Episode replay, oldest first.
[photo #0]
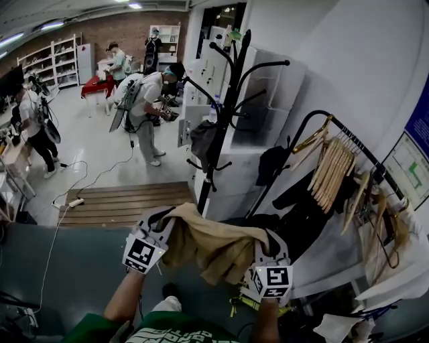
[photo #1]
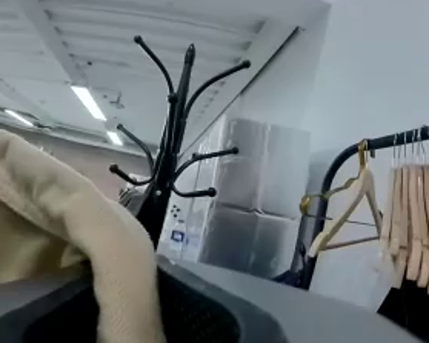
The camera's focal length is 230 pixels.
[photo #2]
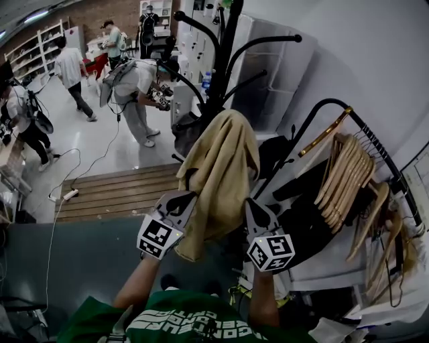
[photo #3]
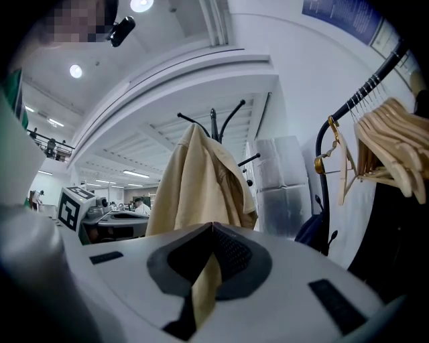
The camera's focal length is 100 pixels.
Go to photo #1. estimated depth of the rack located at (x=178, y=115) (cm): 57
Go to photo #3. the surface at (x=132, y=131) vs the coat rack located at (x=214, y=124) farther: surface at (x=132, y=131)
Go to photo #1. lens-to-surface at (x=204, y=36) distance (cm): 174
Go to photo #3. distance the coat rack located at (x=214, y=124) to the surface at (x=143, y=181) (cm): 455
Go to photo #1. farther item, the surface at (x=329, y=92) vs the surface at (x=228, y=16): surface at (x=228, y=16)
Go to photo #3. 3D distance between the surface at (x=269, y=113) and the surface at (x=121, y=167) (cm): 436
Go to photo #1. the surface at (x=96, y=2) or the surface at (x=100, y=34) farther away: surface at (x=100, y=34)
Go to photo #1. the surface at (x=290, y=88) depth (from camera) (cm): 137
